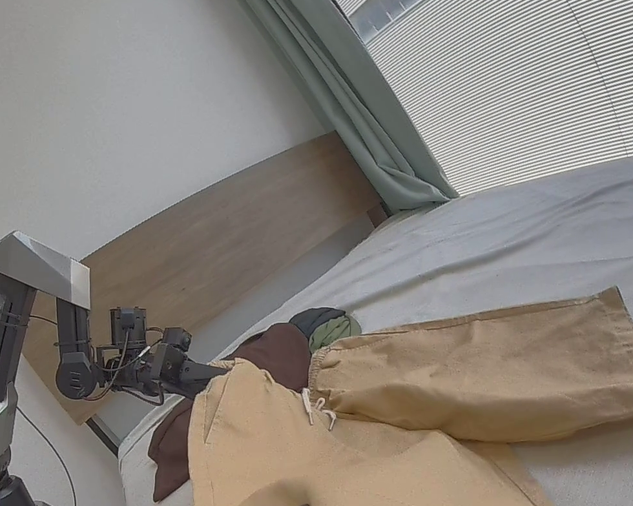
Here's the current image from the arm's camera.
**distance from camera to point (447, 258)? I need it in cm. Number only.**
76.7

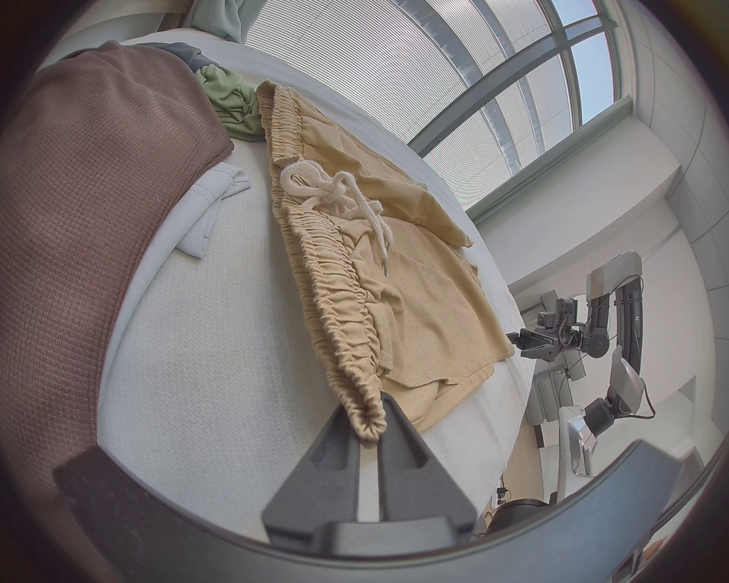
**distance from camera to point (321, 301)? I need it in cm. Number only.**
8.1

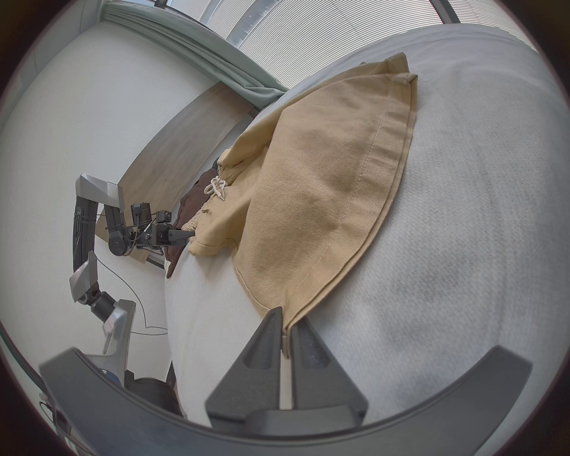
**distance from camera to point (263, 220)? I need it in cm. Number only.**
12.0

